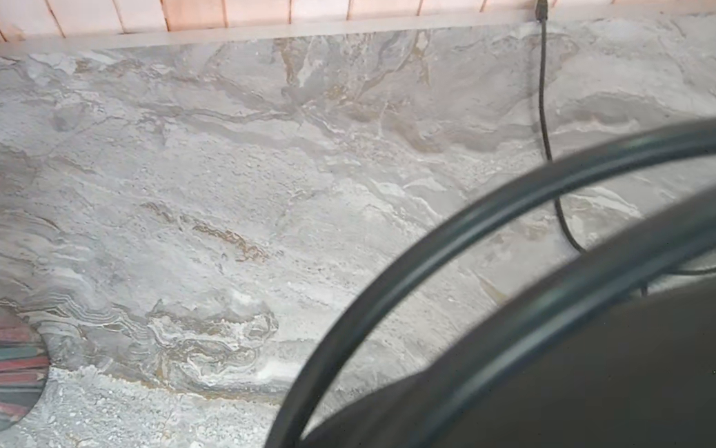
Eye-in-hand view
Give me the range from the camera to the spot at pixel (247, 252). 387 millimetres
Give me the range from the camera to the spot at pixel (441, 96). 487 millimetres
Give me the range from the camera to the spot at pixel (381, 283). 79 millimetres
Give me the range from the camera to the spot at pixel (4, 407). 279 millimetres
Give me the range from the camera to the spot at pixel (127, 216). 385 millimetres
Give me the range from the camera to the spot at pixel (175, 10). 495 millimetres
